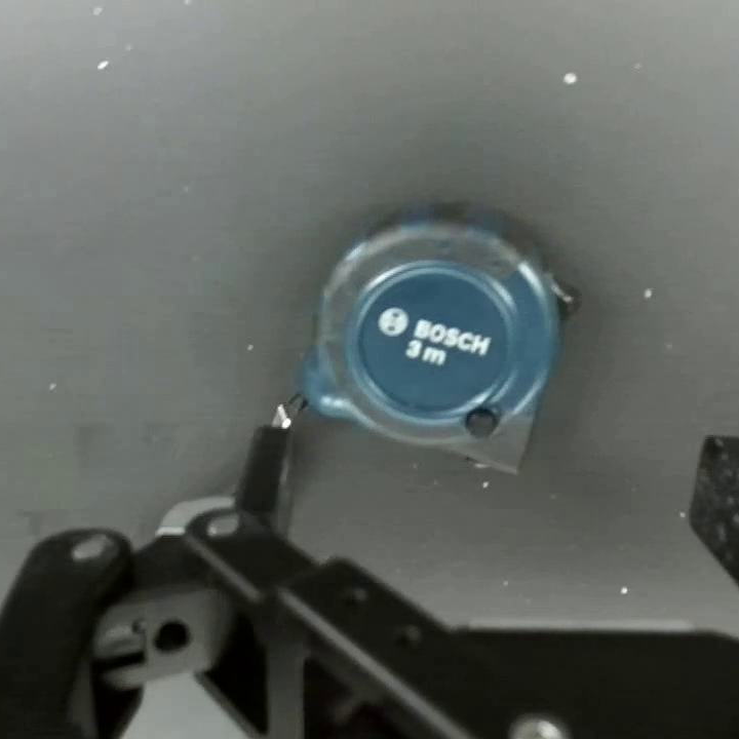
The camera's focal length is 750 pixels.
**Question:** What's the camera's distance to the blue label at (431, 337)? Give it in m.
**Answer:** 0.181

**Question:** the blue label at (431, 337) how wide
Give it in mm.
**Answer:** 36

